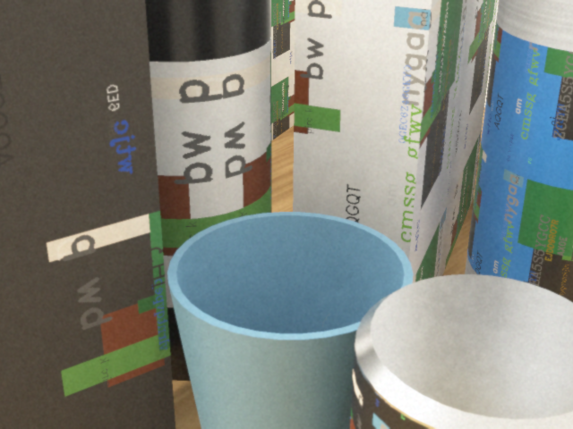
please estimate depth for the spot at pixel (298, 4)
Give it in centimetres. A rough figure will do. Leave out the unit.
31
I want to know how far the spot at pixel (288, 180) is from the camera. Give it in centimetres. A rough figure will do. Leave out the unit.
57
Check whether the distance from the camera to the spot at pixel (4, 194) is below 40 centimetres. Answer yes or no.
yes
